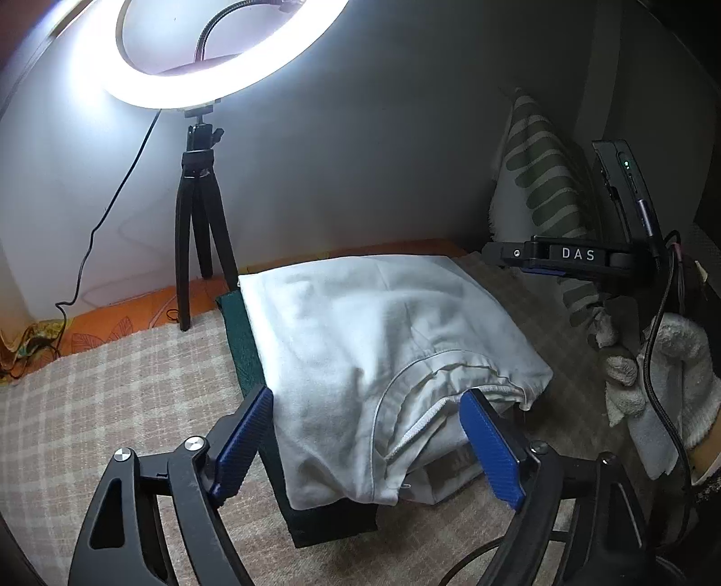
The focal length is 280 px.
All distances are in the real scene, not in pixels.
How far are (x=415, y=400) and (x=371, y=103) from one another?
0.366 meters

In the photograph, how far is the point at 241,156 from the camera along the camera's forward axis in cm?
26.6

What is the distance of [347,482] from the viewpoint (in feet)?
0.409

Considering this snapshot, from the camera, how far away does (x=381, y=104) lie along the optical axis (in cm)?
30.8

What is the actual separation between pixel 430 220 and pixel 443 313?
0.342 meters

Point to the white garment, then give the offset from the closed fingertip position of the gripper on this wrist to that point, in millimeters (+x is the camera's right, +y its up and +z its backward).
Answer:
[361, 356], offset (-1, 5, -51)

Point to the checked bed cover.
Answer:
(112, 383)

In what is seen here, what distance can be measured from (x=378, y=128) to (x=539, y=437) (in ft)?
1.450

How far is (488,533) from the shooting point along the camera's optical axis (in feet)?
0.499

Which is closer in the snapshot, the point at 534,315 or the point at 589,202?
the point at 534,315

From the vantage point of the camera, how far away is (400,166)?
40.1 cm

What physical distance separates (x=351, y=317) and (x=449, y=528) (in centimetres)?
18.5

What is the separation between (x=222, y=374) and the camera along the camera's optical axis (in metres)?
0.227

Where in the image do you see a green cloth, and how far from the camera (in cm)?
[246, 356], 17.2 cm

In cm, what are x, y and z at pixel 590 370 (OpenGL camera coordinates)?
(36.5, -9.5, -32.9)

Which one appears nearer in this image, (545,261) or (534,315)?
(545,261)

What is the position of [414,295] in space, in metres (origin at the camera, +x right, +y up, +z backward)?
(0.046, 0.015, -0.246)

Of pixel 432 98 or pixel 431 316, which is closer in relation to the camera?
pixel 431 316

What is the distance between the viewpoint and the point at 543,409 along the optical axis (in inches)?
10.27

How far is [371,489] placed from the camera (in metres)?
0.128
